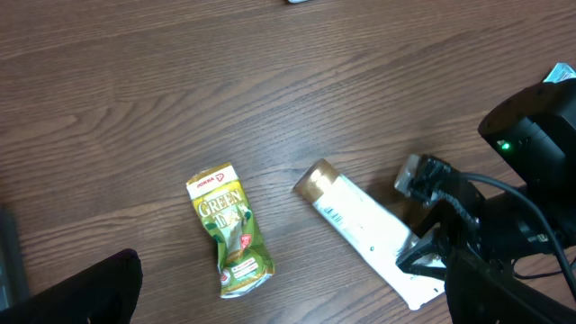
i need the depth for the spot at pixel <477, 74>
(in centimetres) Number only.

41.6

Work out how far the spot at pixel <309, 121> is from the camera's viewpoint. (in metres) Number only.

0.373

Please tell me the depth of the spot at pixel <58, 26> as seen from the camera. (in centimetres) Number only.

35.1

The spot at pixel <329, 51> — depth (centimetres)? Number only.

39.1

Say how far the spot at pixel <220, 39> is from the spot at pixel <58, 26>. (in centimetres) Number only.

19.3

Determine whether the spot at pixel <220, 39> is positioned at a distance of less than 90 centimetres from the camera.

yep

